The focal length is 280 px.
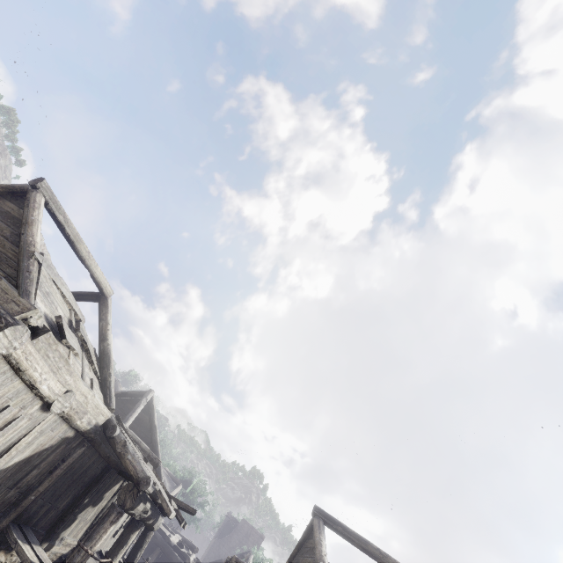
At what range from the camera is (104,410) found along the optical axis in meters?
8.52

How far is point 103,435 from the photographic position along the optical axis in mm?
8836

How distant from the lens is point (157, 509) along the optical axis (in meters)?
9.72

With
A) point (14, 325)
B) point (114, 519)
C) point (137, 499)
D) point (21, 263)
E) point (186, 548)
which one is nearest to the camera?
point (14, 325)

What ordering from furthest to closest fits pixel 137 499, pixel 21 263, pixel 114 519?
pixel 137 499, pixel 114 519, pixel 21 263

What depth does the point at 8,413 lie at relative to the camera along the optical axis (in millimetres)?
5883

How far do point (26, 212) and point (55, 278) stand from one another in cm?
213

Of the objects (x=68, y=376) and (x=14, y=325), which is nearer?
(x=14, y=325)

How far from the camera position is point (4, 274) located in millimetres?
6391

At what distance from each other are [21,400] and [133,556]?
802cm

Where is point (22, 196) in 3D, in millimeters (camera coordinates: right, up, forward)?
(-7815, 2561, 8492)

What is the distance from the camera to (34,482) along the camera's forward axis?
734cm

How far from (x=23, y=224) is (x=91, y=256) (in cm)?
337

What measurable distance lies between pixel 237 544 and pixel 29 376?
164 feet

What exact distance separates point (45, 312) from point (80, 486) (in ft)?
21.3

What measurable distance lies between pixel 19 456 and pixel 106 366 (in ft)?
10.9

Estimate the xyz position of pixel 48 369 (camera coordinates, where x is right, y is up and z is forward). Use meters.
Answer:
(-5.21, -1.96, 6.30)

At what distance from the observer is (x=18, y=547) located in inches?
265

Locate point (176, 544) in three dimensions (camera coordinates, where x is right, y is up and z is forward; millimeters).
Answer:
(-7982, -19939, 21375)

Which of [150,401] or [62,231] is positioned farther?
[150,401]

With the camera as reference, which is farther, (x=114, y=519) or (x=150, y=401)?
(x=150, y=401)

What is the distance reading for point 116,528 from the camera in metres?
12.6

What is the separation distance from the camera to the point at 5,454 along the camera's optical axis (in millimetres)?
6160
